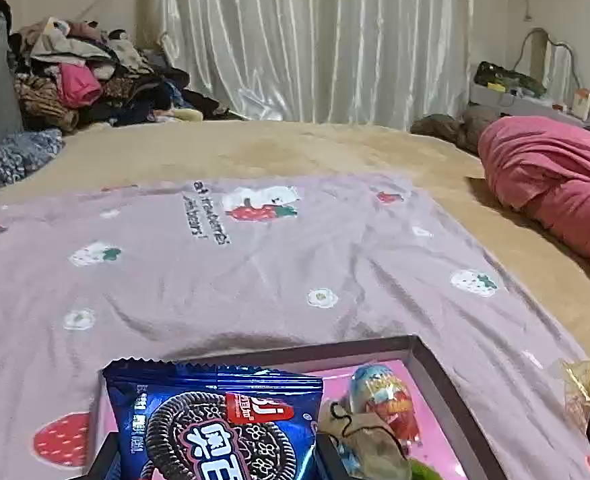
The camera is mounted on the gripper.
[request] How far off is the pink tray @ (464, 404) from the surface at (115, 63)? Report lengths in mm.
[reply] approximately 1803 millimetres
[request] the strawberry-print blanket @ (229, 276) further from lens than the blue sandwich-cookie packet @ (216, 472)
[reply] yes
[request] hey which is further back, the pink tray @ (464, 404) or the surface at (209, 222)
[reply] the surface at (209, 222)
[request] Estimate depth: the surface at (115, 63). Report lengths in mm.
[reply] approximately 1585 millimetres
